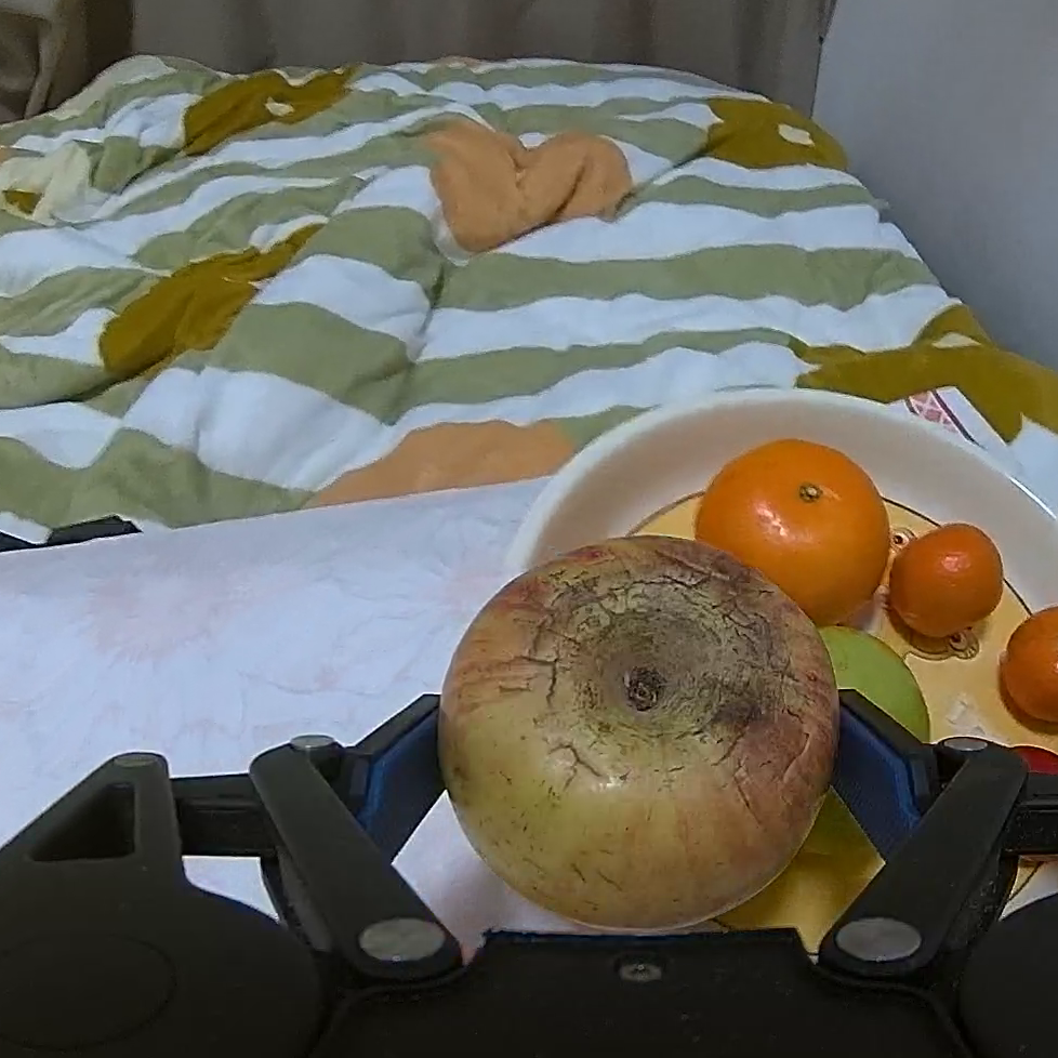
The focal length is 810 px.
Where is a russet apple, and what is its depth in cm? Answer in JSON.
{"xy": [639, 731], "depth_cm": 11.5}
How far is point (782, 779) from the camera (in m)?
0.116
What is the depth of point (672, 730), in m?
0.115
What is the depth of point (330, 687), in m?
0.218
